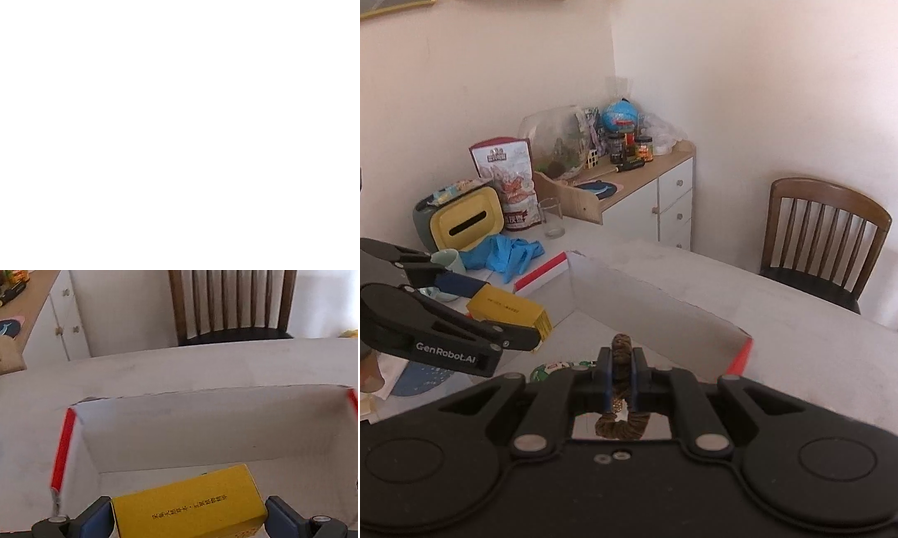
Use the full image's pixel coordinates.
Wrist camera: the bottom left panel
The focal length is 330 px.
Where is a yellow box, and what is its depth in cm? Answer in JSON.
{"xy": [191, 515], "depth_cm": 14.3}
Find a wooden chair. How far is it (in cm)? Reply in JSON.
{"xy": [233, 289], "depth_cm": 108.1}
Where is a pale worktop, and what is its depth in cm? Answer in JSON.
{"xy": [237, 364], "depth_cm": 50.5}
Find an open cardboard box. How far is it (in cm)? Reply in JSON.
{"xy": [219, 434], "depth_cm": 34.0}
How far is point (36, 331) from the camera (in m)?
0.625
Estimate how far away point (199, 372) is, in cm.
49.3
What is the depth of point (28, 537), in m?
0.093
